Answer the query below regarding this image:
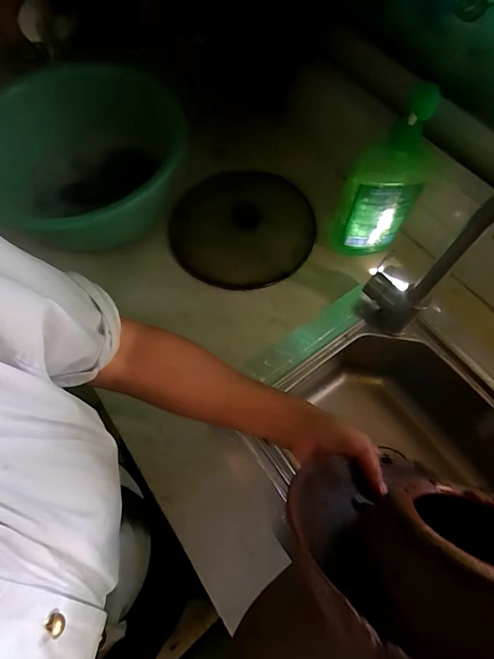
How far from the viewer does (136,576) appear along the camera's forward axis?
1.248 ft

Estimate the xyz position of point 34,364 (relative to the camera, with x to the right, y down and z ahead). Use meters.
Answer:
(-0.134, 0.022, 0.226)

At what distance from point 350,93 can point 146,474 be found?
2.201 ft

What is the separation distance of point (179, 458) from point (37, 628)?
30.2 cm

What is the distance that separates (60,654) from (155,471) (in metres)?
0.285

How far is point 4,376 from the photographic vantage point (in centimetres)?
20.5

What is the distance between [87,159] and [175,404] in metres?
0.569

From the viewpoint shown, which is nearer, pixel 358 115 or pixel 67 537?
pixel 67 537

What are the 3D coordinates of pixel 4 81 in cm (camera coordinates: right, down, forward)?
(-45.6, -46.6, 67.2)

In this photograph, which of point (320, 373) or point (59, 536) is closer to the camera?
point (59, 536)

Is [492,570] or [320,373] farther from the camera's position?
[320,373]

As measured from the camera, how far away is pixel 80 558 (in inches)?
8.84

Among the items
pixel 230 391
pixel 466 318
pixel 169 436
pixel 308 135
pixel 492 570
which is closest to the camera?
pixel 492 570

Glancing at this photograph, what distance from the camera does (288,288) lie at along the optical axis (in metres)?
0.590

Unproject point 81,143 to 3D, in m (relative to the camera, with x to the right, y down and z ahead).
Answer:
(-0.320, -0.360, 0.689)

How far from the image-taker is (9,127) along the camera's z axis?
0.694m

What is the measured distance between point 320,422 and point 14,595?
0.265 meters

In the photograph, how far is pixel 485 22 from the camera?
0.411 m

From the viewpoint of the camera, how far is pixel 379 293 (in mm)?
534

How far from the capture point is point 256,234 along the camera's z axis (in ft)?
2.097

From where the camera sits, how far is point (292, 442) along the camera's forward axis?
14.46 inches

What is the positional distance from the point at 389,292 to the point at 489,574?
0.393 meters

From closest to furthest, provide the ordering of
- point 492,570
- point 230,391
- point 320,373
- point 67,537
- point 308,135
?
point 492,570 → point 67,537 → point 230,391 → point 320,373 → point 308,135
